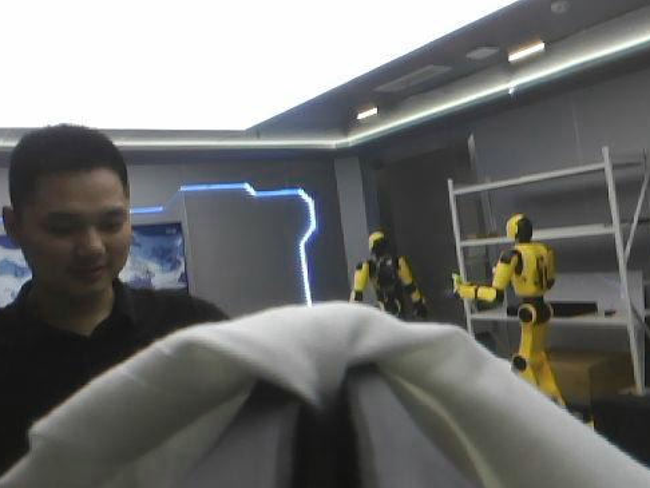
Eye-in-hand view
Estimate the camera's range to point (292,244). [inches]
Close to 244.8 inches.
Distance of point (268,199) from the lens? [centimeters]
It's 619.4 centimeters away.
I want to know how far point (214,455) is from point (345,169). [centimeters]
674.7 centimeters or so.
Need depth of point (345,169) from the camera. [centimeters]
Estimated at 677.8 centimeters.
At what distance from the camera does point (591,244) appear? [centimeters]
Roughly 500.0 centimeters.
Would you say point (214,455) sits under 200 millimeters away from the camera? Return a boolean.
true
